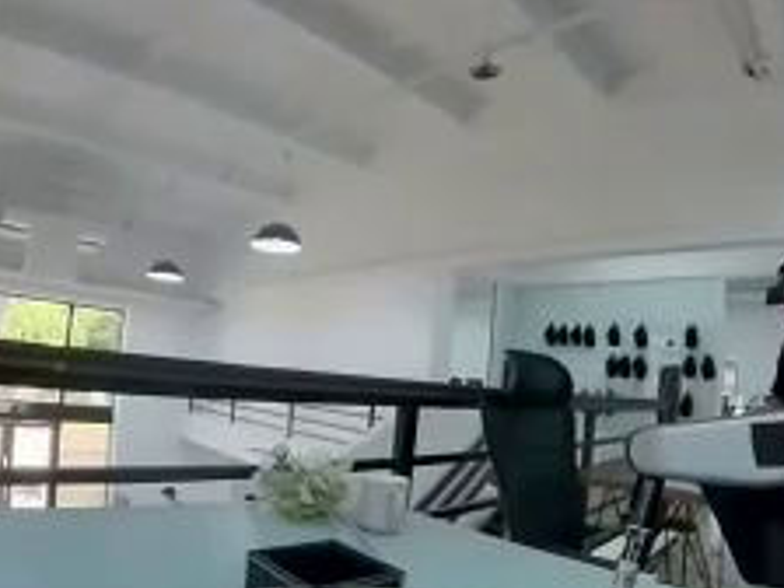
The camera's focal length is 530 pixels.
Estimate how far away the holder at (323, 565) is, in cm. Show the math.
Real size ≈ 12.0 cm
Opposite edges: (246, 565), (390, 565)
Size in the image = 390 - 246 = 144 px
Depth = focal length × real size / size in the image = 530 × 12.0 / 144 = 44.2 cm
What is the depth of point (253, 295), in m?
7.360
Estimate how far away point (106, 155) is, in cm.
611.9
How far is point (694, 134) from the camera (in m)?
4.109
